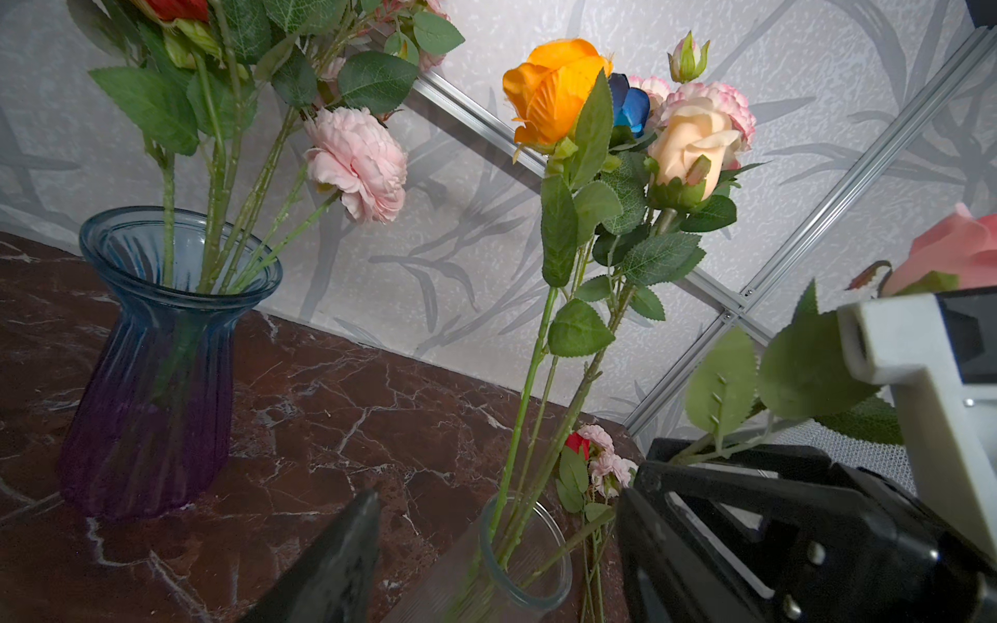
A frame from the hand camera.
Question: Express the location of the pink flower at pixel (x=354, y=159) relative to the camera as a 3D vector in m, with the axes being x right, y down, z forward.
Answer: (-0.093, -0.092, 0.229)

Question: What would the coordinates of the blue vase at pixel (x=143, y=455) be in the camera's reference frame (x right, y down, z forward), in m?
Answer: (-0.261, 0.100, 0.258)

